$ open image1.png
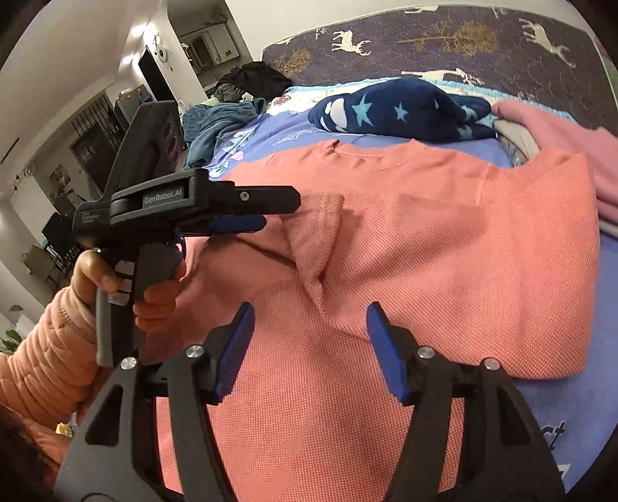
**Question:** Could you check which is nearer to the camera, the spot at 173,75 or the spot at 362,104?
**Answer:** spot at 362,104

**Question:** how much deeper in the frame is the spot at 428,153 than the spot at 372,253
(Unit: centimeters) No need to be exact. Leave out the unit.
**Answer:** 7

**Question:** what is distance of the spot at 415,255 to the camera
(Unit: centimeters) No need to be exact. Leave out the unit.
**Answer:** 15

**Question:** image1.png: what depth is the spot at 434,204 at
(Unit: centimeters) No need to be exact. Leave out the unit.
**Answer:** 17

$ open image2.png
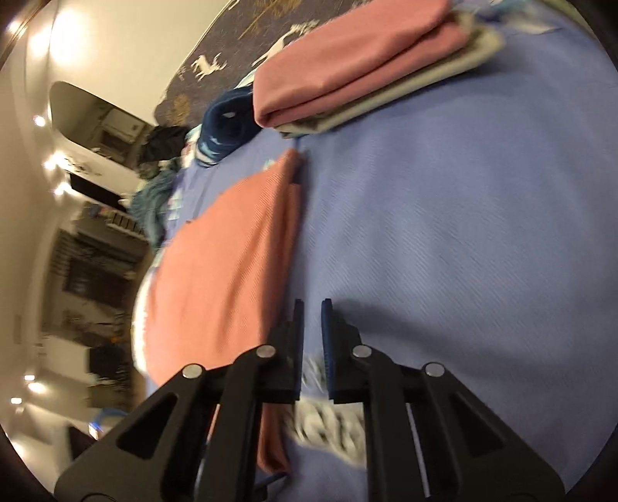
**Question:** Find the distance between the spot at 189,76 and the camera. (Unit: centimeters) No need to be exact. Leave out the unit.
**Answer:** 96

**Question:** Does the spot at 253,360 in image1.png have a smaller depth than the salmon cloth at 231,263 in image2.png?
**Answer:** Yes.

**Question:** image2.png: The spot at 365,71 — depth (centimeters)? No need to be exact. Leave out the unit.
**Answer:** 14

